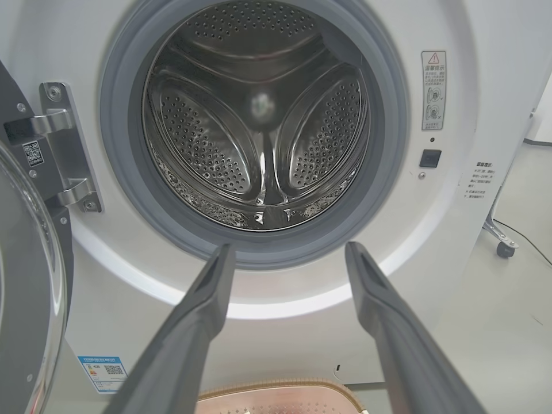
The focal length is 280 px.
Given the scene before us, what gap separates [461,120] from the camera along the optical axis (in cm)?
26.6

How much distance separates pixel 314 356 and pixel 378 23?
0.450 metres

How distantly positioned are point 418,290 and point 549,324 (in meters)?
0.548

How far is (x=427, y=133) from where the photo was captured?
281 millimetres

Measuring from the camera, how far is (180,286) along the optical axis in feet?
1.199

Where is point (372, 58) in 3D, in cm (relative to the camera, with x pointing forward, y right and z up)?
(23.3, 8.2, 12.6)

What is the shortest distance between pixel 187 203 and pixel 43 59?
18.9 centimetres

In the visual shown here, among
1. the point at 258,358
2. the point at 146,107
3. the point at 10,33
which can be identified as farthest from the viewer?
the point at 258,358

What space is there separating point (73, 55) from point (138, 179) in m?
0.123

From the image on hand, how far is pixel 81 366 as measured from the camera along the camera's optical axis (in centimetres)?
41.2

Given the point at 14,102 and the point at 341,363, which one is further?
the point at 341,363

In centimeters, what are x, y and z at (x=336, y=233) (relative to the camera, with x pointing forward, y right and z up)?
(34.2, 7.3, -3.2)

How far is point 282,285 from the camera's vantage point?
37.7cm

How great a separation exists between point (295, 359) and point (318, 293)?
14.4 cm

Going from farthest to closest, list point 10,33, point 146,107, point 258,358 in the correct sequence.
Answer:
1. point 258,358
2. point 146,107
3. point 10,33

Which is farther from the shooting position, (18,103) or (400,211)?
(400,211)

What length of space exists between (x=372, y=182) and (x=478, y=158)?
4.44 inches

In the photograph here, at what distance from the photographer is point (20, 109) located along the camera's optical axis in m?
0.226

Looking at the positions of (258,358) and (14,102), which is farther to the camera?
(258,358)

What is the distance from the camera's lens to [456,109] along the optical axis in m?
0.262

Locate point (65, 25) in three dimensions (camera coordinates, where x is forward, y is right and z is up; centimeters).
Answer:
(21.4, -16.5, 14.2)

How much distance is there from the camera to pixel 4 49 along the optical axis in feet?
0.703

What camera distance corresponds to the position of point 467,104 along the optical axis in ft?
0.845
